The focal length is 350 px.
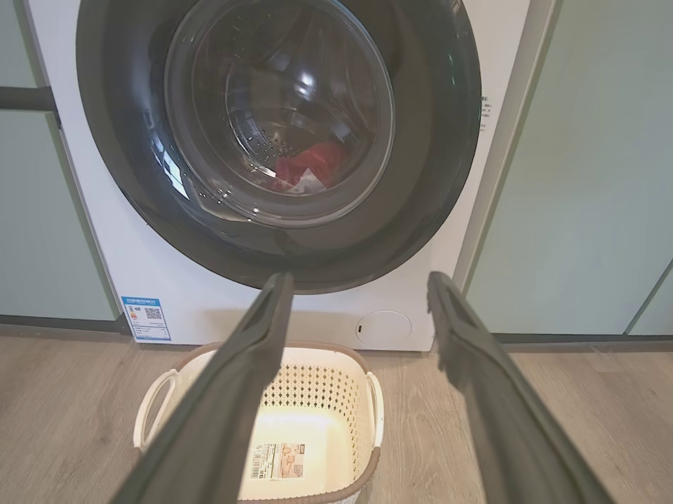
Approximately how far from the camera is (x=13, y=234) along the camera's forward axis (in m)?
0.59

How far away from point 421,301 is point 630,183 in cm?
40.4

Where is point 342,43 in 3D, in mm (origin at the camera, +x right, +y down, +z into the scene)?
(7, -255, 413)

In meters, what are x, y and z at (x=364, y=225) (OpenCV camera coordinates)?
(0.042, -0.039, 0.509)

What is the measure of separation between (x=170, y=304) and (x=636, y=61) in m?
0.83

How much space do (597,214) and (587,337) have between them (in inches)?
13.25

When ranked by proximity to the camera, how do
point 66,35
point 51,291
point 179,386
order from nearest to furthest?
point 66,35, point 179,386, point 51,291

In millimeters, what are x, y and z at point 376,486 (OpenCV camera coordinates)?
(60, 358, 526)

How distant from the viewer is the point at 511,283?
623 millimetres

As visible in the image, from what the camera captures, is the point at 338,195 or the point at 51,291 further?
the point at 51,291

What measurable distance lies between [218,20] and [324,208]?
27.4 centimetres

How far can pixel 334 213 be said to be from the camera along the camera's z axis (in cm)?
51.8

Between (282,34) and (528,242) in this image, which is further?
(528,242)

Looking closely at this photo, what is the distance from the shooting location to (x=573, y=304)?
65.9 cm

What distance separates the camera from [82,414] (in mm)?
619

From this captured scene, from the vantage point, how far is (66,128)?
485 mm

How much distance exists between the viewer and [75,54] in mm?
428

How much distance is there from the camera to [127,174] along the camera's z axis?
0.48m

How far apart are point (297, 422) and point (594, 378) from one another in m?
0.65

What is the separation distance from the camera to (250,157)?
524 mm

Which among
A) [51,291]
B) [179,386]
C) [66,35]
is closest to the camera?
[66,35]

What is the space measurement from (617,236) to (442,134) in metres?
0.42
